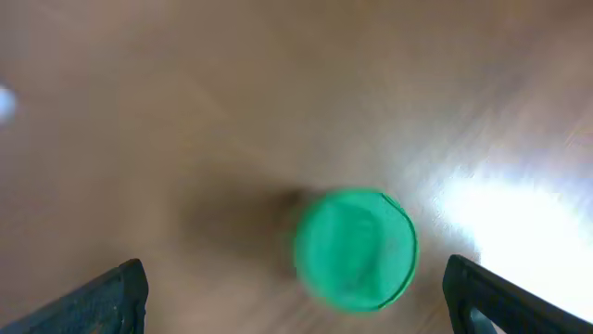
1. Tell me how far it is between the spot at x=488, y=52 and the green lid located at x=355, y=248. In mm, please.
About 265 millimeters.
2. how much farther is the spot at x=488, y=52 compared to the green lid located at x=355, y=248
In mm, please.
About 134 millimeters.
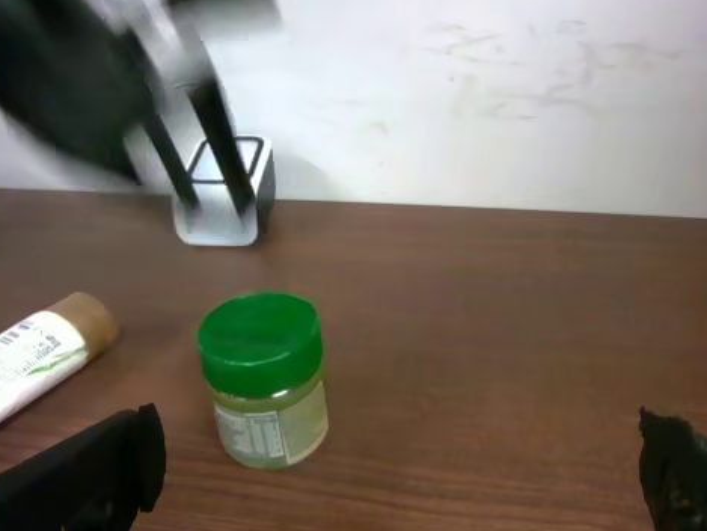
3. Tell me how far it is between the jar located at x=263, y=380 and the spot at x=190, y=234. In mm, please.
About 326 millimeters.
